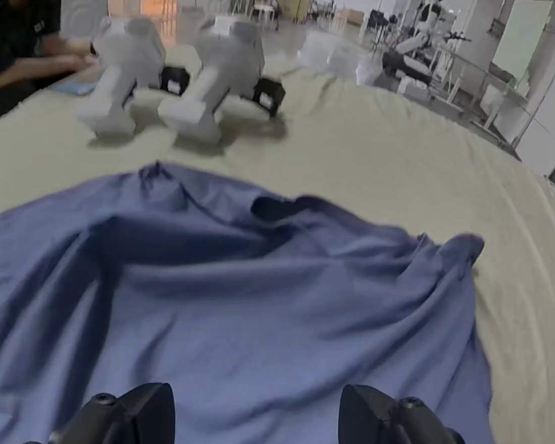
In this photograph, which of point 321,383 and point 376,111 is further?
point 376,111

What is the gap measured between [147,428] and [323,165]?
0.370 m

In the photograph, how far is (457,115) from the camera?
3.056m

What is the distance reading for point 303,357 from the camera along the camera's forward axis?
19.0 centimetres

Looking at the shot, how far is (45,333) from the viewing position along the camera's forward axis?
0.487 feet

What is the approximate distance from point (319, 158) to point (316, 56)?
12.273 ft

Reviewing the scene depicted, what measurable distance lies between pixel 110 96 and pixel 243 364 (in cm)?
37.2

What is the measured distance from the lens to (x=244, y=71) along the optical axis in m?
0.385

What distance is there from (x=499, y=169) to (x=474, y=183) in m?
0.251

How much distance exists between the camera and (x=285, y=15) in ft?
18.361

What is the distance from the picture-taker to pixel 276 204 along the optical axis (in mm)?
273

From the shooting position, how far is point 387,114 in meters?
0.640

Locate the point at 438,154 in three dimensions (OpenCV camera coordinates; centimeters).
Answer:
(34.3, -15.4, 55.0)

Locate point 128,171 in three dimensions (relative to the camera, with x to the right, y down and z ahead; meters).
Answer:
(-0.177, -0.065, 0.312)

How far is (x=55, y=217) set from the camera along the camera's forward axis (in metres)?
0.229

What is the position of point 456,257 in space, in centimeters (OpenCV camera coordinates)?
(19.4, 3.2, 27.1)

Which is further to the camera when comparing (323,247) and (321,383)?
(323,247)

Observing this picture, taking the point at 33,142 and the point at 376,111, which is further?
the point at 376,111

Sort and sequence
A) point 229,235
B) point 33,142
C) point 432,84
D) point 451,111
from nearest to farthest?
1. point 229,235
2. point 33,142
3. point 451,111
4. point 432,84

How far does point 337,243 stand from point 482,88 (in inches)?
201.46

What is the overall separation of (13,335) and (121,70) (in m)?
0.373

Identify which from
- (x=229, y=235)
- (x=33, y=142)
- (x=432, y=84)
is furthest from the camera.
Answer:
(x=432, y=84)

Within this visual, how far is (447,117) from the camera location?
2.826 m
